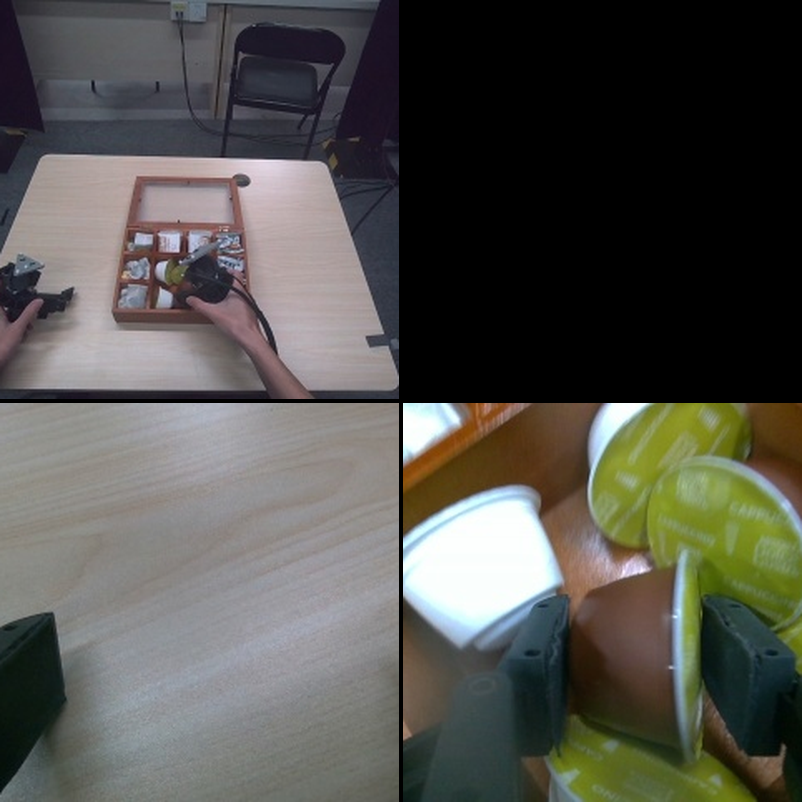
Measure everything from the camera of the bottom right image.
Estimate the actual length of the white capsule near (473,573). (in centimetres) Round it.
4 cm.
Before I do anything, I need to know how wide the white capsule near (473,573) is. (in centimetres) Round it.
3 cm.
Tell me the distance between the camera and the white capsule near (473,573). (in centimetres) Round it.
9 cm.
